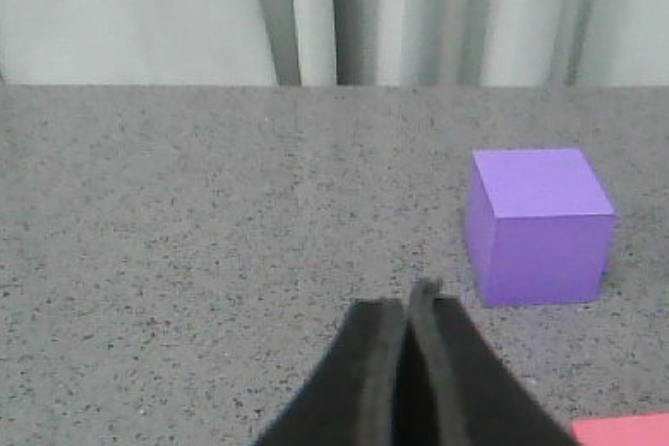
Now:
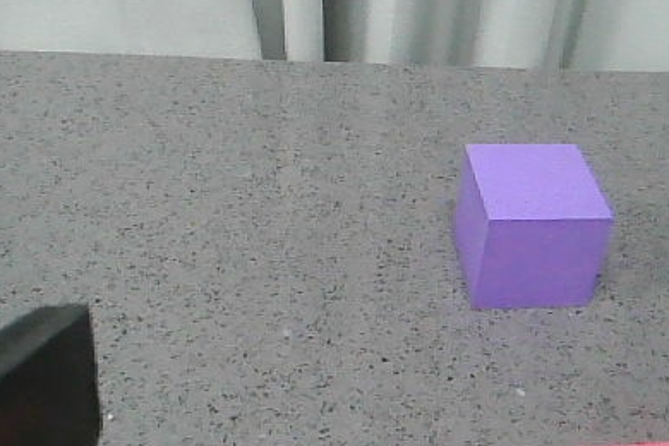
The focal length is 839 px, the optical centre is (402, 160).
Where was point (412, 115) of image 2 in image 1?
[422, 131]
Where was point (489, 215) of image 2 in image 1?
[497, 214]
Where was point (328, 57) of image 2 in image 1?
[341, 80]
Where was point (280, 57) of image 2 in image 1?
[295, 82]
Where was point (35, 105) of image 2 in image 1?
[64, 132]
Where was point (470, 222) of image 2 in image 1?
[479, 222]
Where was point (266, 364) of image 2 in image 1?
[288, 361]
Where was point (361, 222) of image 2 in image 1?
[375, 230]
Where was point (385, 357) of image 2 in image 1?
hidden
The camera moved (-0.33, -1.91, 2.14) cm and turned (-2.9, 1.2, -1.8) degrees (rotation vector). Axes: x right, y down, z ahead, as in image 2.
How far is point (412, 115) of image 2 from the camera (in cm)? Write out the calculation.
Match in image 1: (422, 131)
Lens distortion: small
Without the rotation = (422, 131) rotated by (2.9, -1.2, 1.8) degrees = (406, 89)
Shift in y = 89 - 115 = -26 px
Pixels from centre = 89 - 160 = -71 px
Depth = (focal length × move down - pixels from centre × move ahead) / shift = (839 × (-1.91) - (-71) × 2.14) / (-26) = (-1602.49 - (-151.94)) / (-26) = -1450.55 / (-26) = 55.8 cm
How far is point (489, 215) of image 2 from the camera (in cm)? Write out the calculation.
Match in image 1: (497, 214)
Lens distortion: small
Without the rotation = (497, 214) rotated by (2.9, -1.2, 1.8) degrees = (478, 174)
Shift in y = 174 - 215 = -41 px
Pixels from centre = 174 - 160 = 14 px
Depth = (focal length × move down - pixels from centre × move ahead) / shift = (839 × (-1.91) - 14 × 2.14) / (-41) = (-1602.49 - 29.96) / (-41) = -1632.45 / (-41) = 39.8 cm
